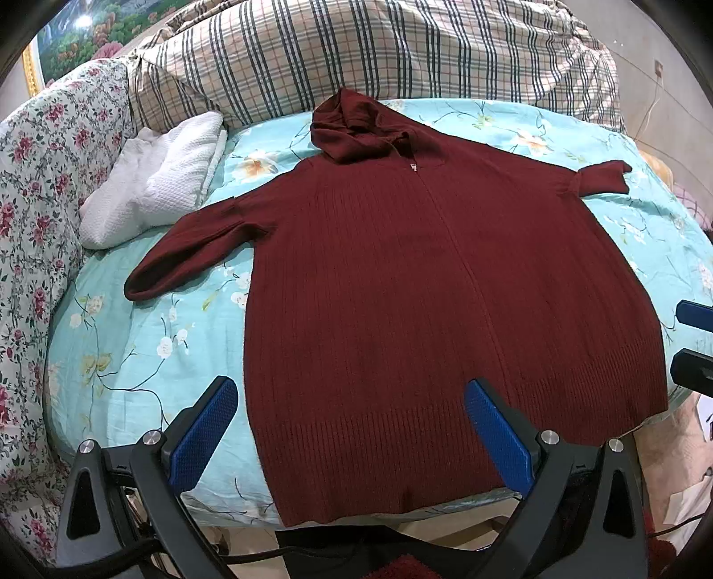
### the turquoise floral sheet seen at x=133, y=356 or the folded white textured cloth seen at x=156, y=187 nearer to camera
The turquoise floral sheet

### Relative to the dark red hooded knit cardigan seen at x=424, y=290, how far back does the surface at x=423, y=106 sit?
Approximately 9.4 in

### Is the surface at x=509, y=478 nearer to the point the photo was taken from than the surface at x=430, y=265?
Yes

